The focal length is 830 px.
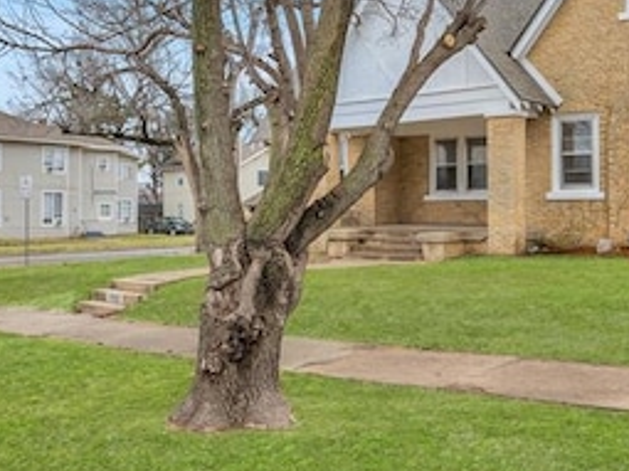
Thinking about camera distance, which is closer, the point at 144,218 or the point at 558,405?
the point at 558,405

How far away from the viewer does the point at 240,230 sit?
556 cm

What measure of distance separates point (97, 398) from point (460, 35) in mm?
3984

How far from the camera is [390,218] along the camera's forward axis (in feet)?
66.8

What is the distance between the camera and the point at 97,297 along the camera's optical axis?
45.7 feet

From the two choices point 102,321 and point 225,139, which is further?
point 102,321

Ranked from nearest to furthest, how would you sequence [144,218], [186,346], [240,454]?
[240,454] → [186,346] → [144,218]

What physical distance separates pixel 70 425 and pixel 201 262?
12513 mm

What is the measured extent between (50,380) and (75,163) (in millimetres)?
44268

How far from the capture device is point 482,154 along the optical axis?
19.2 m

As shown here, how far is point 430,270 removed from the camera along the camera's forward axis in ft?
47.5

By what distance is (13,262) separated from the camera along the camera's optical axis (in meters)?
27.5

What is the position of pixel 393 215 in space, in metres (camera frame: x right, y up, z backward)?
(1.96, 0.51, -20.41)

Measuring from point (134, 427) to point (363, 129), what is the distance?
14.0 meters

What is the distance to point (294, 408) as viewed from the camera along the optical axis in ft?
20.1

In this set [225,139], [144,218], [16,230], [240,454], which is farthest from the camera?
[144,218]

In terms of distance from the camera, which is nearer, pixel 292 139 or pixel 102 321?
pixel 292 139

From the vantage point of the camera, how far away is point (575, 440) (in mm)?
4954

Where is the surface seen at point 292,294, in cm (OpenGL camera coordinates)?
(-15, -39, -557)

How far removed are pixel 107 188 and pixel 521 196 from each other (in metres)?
39.7

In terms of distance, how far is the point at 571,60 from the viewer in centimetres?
1667

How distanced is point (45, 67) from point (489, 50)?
38.1 ft

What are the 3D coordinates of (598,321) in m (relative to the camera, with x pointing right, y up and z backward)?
(3.19, -0.96, -9.30)
